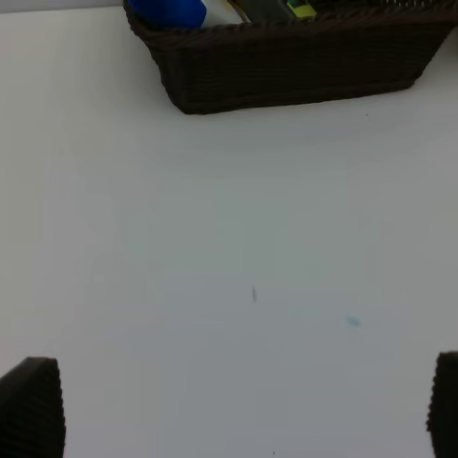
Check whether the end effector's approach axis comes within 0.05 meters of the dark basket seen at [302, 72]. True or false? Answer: False.
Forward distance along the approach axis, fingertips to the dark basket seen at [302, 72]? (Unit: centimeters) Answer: Approximately 42.3 centimeters.
